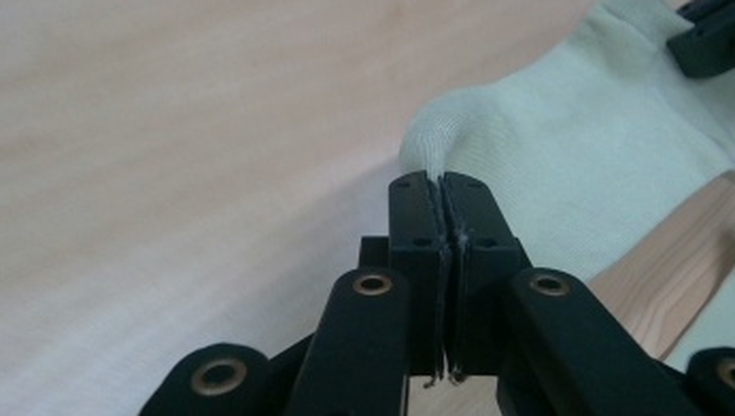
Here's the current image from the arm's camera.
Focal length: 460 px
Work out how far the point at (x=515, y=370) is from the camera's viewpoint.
7.5 centimetres
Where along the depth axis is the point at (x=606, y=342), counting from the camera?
6.0 centimetres
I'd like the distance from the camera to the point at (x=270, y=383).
6.2 centimetres
